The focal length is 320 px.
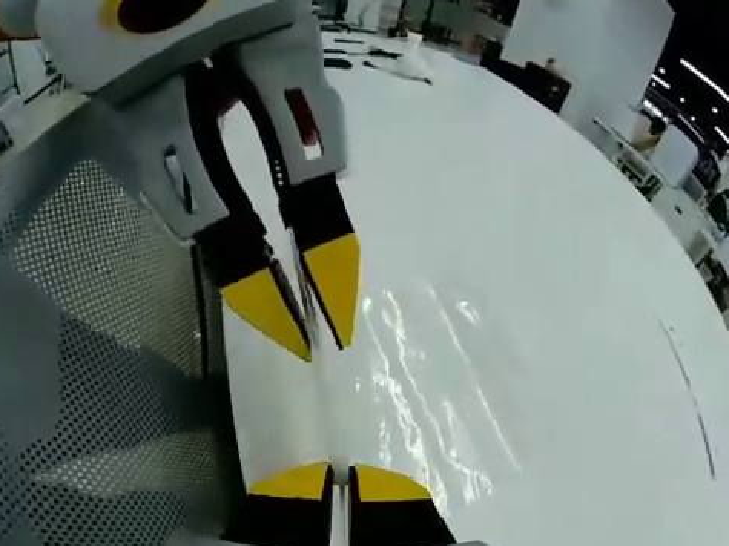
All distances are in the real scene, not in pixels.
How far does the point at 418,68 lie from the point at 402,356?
809 millimetres

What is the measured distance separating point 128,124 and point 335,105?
0.075 metres

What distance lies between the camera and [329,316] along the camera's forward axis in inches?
4.88

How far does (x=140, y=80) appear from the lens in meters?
0.075

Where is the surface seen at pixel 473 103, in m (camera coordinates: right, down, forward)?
(0.283, -0.439, 0.719)

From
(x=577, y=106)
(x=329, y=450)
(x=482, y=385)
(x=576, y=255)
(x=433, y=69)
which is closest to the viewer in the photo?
(x=329, y=450)

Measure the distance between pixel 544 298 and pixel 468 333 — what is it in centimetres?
11.7

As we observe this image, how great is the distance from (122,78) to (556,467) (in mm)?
333

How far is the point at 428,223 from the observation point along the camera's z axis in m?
0.331

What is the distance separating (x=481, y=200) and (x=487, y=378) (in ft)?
0.801

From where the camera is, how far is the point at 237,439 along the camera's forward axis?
6.44 inches

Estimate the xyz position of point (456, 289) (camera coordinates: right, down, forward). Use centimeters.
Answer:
(8.2, 1.3, 27.9)

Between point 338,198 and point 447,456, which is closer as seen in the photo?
point 338,198

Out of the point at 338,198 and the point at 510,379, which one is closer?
the point at 338,198

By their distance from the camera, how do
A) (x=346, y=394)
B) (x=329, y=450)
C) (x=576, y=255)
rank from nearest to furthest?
(x=329, y=450) < (x=346, y=394) < (x=576, y=255)

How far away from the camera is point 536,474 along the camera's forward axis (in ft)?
0.597

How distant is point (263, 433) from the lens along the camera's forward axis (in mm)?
170

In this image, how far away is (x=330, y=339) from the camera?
22.2 cm

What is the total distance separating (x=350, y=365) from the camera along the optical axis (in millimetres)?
212

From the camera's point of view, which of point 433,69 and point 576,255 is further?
point 433,69

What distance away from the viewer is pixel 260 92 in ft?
0.309

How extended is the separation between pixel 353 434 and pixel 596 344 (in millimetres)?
278

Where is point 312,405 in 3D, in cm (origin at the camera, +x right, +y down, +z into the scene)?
(-3.2, 8.3, 18.9)
